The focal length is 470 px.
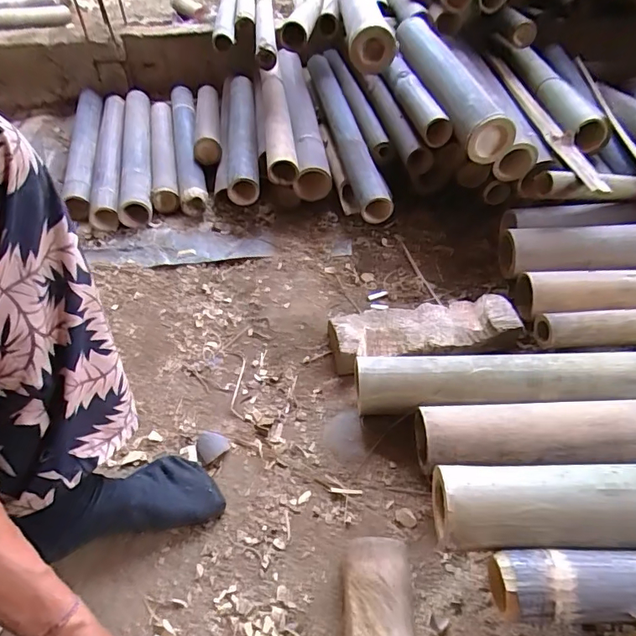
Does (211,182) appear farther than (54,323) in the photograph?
Yes

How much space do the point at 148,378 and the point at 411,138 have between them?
692 mm

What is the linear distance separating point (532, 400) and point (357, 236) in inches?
19.30

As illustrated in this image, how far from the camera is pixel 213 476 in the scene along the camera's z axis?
620 mm

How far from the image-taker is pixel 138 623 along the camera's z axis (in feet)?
1.65

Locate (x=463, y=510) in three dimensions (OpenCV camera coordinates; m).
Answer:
(0.137, 0.181, 0.446)

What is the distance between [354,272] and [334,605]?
553mm

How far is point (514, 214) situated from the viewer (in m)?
0.88

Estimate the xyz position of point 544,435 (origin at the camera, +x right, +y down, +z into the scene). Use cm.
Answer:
(26.8, 13.9, 56.3)

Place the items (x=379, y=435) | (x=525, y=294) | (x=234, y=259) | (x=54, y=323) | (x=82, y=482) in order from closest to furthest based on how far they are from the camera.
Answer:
(x=54, y=323) < (x=82, y=482) < (x=379, y=435) < (x=525, y=294) < (x=234, y=259)

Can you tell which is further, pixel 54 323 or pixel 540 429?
pixel 540 429

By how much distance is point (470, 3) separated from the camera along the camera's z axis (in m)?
1.07

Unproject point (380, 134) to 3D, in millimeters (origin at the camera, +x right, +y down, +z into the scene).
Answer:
(140, -411, 1064)

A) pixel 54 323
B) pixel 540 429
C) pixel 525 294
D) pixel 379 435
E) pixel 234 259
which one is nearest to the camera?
pixel 54 323

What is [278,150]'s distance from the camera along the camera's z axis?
0.92 meters

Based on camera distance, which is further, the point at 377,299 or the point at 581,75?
the point at 581,75

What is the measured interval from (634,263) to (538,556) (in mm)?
591

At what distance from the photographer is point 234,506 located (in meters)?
0.59

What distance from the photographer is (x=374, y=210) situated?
88.8 centimetres

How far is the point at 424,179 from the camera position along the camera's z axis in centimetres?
96.5

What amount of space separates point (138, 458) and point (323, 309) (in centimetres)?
37.6

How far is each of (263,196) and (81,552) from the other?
72.6 cm

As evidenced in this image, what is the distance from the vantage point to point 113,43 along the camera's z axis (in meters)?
1.28
